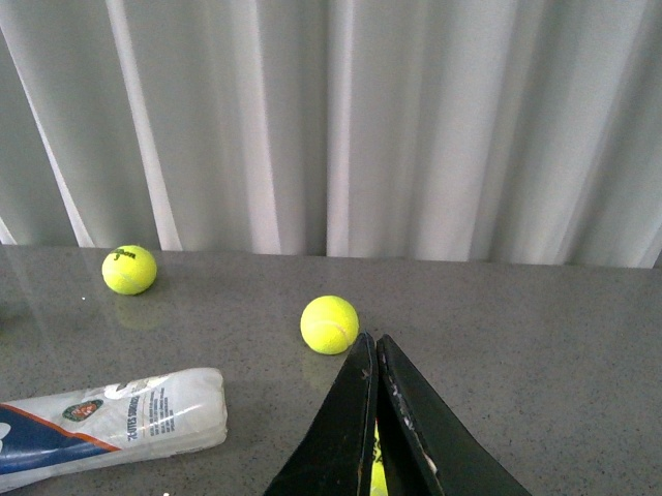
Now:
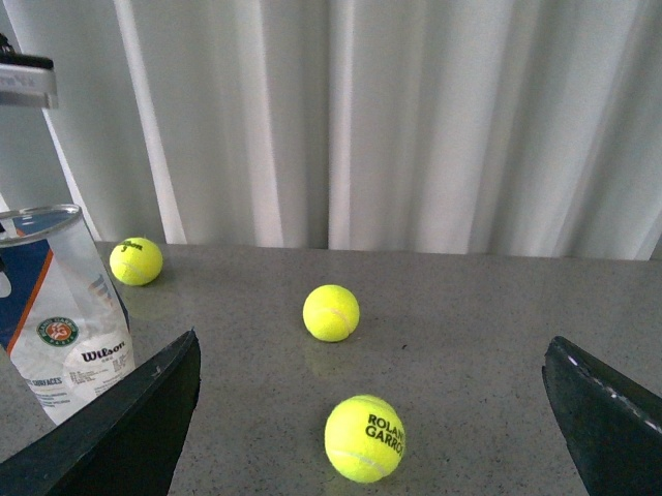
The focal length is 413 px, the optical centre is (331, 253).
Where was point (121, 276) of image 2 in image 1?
[114, 285]
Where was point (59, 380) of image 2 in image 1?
moved
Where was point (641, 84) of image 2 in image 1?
[647, 89]
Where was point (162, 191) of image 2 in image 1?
[157, 197]
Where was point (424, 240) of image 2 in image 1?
[424, 247]
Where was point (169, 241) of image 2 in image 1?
[164, 247]
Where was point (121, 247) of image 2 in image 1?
[114, 255]
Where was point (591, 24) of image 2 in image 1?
[596, 28]
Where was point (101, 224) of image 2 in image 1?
[94, 230]
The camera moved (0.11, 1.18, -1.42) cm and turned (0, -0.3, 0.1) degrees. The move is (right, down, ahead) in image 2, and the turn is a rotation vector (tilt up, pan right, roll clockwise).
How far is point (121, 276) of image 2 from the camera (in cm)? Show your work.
In image 1: (114, 285)
Lens distortion: small
Without the rotation = (114, 285) rotated by (0, 0.3, -0.1) degrees = (117, 285)
Parallax in y = 285 − 276 = 9 px, too small to triangulate
Depth ≈ 58.4 cm
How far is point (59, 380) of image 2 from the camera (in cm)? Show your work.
In image 1: it moved, so can't triangulate
Depth ≈ 30.6 cm
